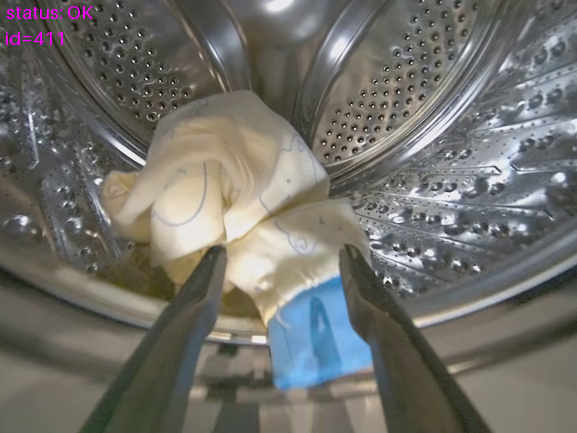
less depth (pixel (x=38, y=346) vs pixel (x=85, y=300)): pixel (x=38, y=346)
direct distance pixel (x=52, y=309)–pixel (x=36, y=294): 1.0 centimetres
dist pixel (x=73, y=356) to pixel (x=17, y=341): 2.2 centimetres
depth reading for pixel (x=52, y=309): 13.3 centimetres
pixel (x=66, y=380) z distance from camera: 11.4 centimetres
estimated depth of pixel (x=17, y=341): 11.3 centimetres
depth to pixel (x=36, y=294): 13.3 centimetres
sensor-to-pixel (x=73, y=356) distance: 12.4 centimetres
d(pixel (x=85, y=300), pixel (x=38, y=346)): 2.8 centimetres
